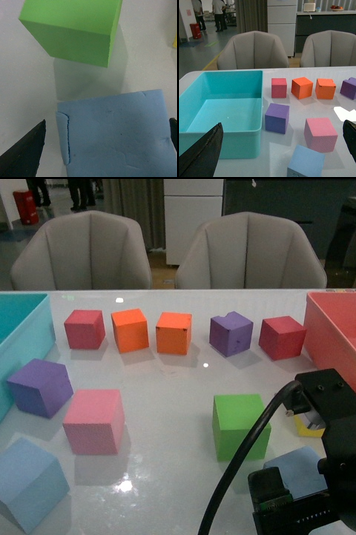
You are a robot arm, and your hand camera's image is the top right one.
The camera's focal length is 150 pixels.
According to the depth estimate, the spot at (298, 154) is 12 inches from the camera.
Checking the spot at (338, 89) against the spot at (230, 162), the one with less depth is the spot at (230, 162).
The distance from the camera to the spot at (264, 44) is 40 inches.
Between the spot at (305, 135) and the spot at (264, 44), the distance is 30 inches.
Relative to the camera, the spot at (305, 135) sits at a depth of 16 inches.
